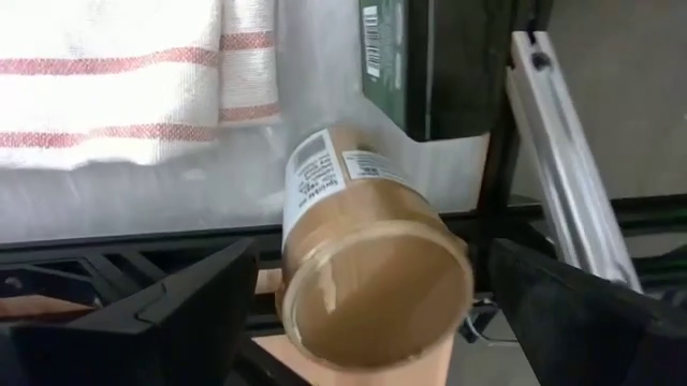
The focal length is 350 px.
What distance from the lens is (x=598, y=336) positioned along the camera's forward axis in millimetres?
67

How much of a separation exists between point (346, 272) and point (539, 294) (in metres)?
0.051

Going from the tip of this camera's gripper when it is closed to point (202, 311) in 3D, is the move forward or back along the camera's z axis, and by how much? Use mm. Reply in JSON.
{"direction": "back", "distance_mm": 38}

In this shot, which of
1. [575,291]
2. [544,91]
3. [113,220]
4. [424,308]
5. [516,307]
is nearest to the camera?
[575,291]

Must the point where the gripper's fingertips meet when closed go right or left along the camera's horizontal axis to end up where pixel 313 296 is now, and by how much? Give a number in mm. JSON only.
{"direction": "left", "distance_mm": 20}

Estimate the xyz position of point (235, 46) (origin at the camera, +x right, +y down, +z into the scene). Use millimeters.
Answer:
(-49, -66, 153)

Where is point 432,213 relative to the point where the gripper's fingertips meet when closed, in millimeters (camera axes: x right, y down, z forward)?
(18, -13, 4)

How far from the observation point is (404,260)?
0.106 metres

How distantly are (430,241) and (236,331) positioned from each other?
2.32 inches

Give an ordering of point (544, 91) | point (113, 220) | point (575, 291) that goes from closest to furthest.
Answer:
point (575, 291) → point (544, 91) → point (113, 220)

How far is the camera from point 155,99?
14.2 cm

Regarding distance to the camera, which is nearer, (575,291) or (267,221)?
(575,291)

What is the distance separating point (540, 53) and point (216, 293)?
19.5 cm

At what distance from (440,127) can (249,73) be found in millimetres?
95

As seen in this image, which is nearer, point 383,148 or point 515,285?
point 515,285

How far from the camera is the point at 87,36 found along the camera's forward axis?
5.60 inches

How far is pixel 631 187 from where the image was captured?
0.266 metres

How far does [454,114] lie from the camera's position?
11.2 centimetres

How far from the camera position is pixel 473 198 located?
0.751ft

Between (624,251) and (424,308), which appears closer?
(424,308)

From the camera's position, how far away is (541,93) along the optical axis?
0.570 feet

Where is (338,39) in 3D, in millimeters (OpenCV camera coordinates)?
(-4, -79, 173)

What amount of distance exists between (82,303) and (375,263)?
16.9cm

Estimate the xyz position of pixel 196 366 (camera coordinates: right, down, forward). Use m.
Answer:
(-0.030, 0.035, 0.070)

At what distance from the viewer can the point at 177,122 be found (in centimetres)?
14.1

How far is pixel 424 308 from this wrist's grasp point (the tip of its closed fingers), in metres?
0.025

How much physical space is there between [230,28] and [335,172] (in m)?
0.082
